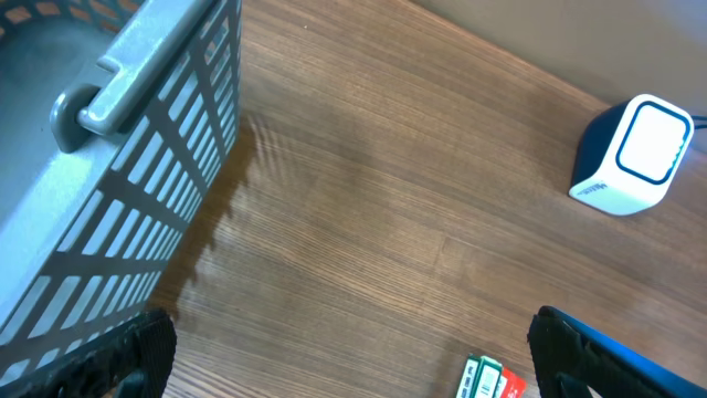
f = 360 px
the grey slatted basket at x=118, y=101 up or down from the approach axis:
up
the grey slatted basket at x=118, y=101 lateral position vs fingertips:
left 6.9 cm
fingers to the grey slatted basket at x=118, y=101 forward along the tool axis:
3.6 cm
